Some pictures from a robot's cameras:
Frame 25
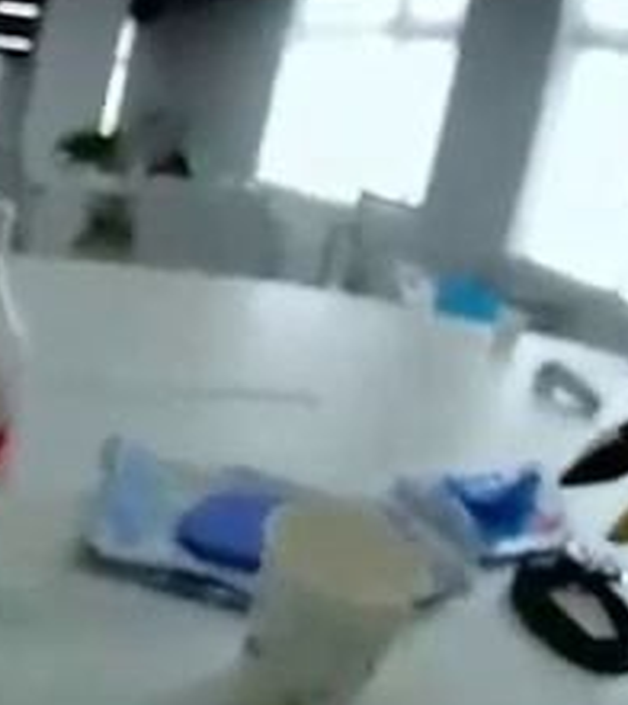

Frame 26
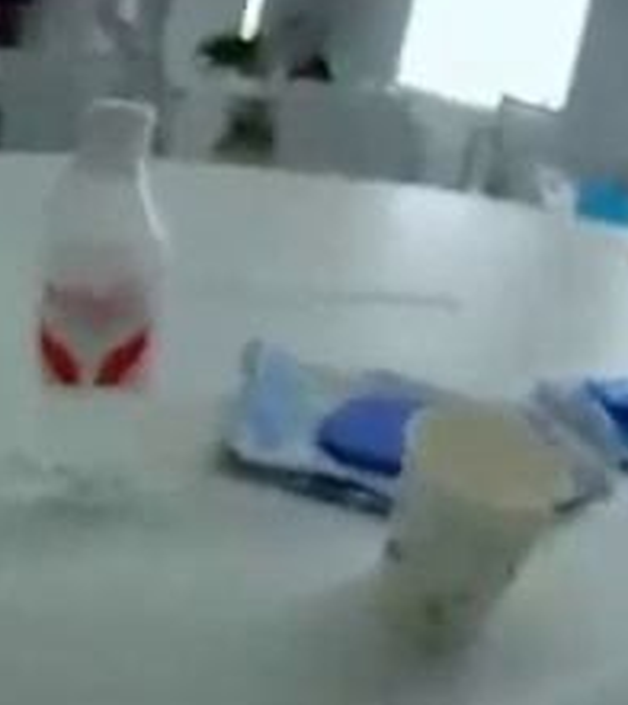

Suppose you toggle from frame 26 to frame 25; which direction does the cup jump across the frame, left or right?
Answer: left
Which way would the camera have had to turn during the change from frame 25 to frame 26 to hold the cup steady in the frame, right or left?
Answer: right
